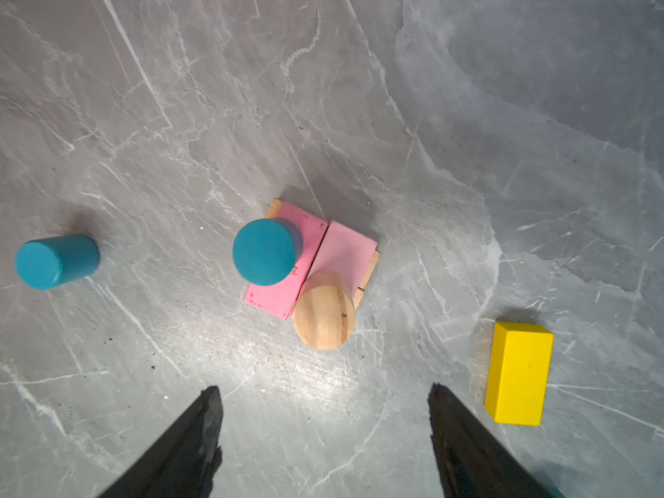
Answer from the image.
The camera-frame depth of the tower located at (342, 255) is 162 mm.
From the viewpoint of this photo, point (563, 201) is 185 mm away.
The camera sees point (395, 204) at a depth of 187 mm.
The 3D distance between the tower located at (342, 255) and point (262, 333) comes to 85 mm.
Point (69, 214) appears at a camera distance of 189 mm.
